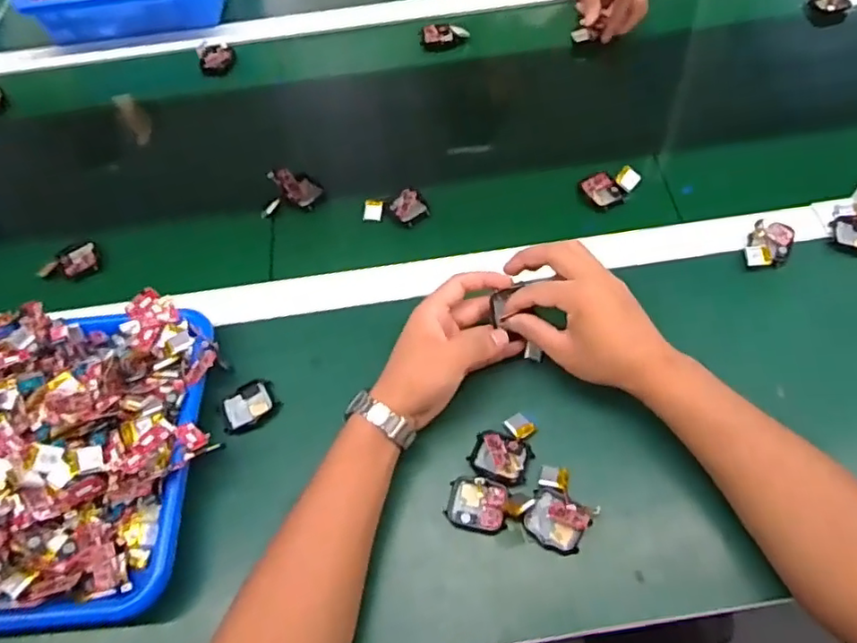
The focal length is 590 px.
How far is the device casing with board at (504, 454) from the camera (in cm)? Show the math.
Edge pixels: (466, 458), (525, 480)
Physical span ≈ 5.0 cm
Span in pixels = √((525 - 466)² + (480 - 458)²) = 63 px
Depth = focal length × physical span / span in pixels = 590 × 5.0 / 63 = 46.8 cm
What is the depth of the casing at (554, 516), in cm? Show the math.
Edge pixels: (527, 509), (581, 538)
Physical span ≈ 4.7 cm
Span in pixels = √((581 - 527)² + (538 - 509)²) = 61 px
Depth = focal length × physical span / span in pixels = 590 × 4.7 / 61 = 45.5 cm
